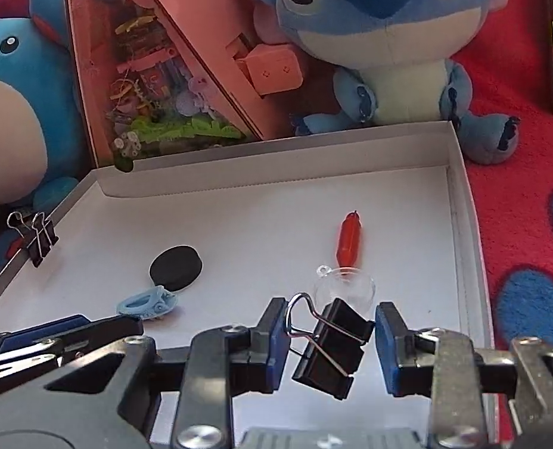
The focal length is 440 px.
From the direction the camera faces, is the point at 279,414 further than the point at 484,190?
No

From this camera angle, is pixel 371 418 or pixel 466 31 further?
pixel 466 31

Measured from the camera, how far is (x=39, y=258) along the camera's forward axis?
0.984 feet

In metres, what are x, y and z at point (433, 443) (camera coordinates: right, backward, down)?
(0.021, -0.055, 0.032)

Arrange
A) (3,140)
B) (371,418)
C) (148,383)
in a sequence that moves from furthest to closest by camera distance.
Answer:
(3,140) > (371,418) > (148,383)

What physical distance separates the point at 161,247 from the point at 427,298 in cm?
17.8

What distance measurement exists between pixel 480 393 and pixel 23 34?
41.8cm

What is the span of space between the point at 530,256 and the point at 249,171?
19.8 centimetres

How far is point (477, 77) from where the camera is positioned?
0.323 metres

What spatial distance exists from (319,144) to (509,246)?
0.142m

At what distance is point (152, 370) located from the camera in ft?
0.285

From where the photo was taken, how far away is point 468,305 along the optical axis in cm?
17.9

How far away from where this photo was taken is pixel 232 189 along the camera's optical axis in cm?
32.7

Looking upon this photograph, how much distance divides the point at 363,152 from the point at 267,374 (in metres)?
0.217

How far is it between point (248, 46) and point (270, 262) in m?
0.180

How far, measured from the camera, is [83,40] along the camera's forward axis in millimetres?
298

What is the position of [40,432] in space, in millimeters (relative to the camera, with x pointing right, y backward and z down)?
(-37, -56, 32)

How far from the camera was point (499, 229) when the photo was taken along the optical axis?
8.74 inches

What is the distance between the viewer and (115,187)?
0.366 m

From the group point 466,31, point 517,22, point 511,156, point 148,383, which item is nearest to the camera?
point 148,383

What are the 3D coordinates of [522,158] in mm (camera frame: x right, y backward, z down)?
(165, -264, -44)

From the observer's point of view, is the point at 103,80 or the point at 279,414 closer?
the point at 279,414

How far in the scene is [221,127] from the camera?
32.3 cm
